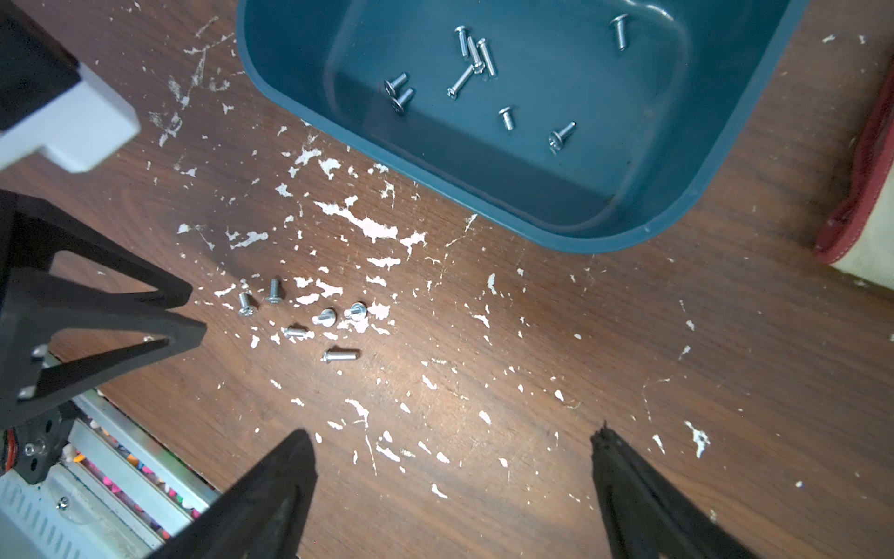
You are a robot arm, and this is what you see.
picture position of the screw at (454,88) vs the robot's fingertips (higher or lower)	Higher.
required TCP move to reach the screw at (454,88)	Right by 0.1 inches, up by 3.8 inches, forward by 6.7 inches.
